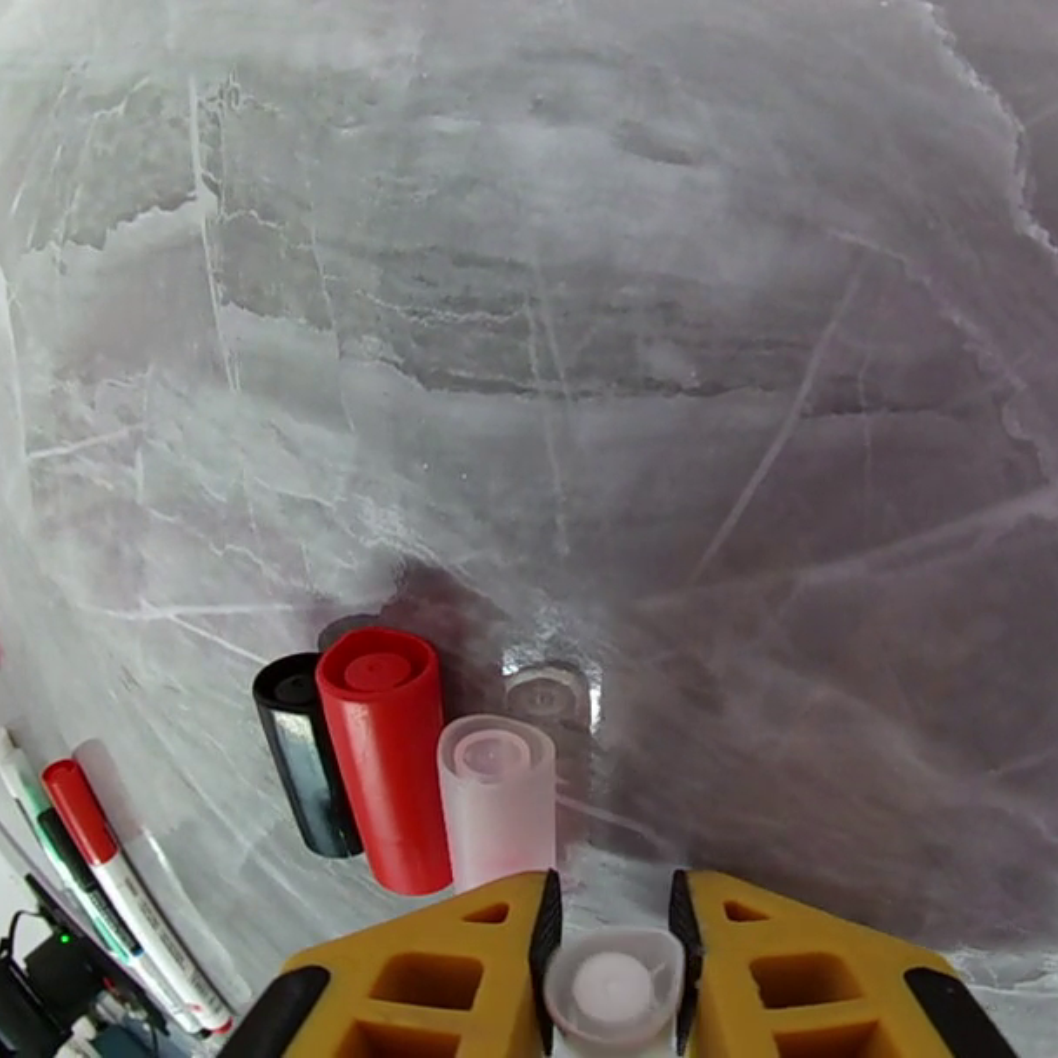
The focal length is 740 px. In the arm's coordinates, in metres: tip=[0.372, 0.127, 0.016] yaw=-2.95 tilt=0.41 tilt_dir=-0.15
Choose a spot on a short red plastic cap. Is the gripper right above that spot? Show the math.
Short red plastic cap: at (66, 783)
Spot straight below the gripper: (647, 865)
Offset right in the image ≈ -0.205 m
Offset up in the image ≈ -0.066 m (measured parallel to the ground, though from here the point appears above the landing spot)
Image right, in the arm's axes = (cos(yaw), sin(yaw)) = (cos(-2.95), sin(-2.95)) = (-0.982, -0.190)
Image up, in the arm's axes = (-sin(yaw), cos(yaw)) = (0.190, -0.982)
Move = offset right · image right + offset up · image up = -0.205 · (-0.982, -0.190) + (-0.066) · (0.190, -0.982) = (0.189, 0.104) m
Target = tip + move = (0.372, 0.127) + (0.189, 0.104) = (0.561, 0.231) m
Distance to move = √(0.189² + 0.104²) = 0.216 m
Lined up (within 0.02 m)? 0.216 ≥ 0.02, so no
